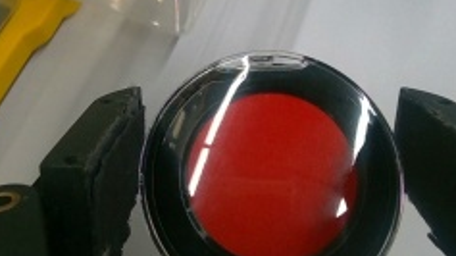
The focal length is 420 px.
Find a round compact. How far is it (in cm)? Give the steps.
Position in the image: (274, 178)
Edges: (143, 184), (401, 184)
Apparent size = 401 - 143 = 258 px
Actual size ~ 5.1 cm
Distance = focal length * actual size / apparent size = 420 * 5.1 / 258 = 8.3 cm
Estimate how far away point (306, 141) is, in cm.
8.5
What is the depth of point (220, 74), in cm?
9.0
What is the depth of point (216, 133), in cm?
8.5
